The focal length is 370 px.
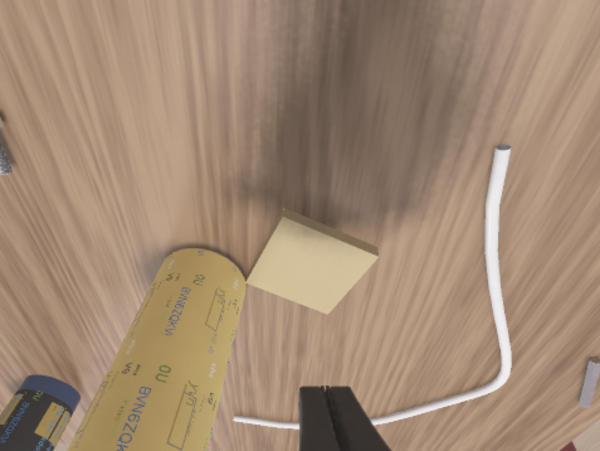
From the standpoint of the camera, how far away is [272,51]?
0.143 metres

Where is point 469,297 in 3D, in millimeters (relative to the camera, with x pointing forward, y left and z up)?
(217, -94, -41)

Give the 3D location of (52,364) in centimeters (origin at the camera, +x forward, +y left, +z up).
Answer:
(30.6, 22.5, -12.6)

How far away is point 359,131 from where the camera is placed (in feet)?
0.527

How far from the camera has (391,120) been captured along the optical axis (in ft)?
0.516

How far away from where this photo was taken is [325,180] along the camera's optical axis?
176mm

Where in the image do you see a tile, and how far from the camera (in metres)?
(310, 262), 0.198 metres

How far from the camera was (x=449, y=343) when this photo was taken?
0.243 m

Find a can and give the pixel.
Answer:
(151, 412)

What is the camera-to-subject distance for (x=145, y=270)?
0.728 ft

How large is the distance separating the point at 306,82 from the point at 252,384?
24.3cm

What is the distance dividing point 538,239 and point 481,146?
0.205ft

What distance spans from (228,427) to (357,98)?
13.14 inches

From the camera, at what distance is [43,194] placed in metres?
0.190

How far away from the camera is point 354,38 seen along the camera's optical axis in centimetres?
13.9

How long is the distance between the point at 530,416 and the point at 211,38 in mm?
331
